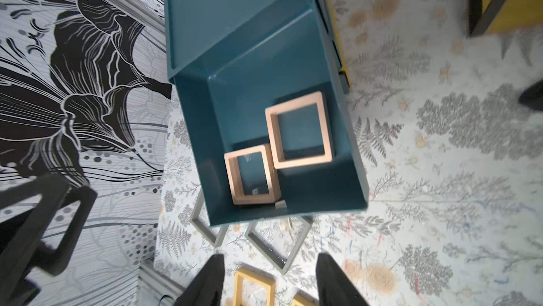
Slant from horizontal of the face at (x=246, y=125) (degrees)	9
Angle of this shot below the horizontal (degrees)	59
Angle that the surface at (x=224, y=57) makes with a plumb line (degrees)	18
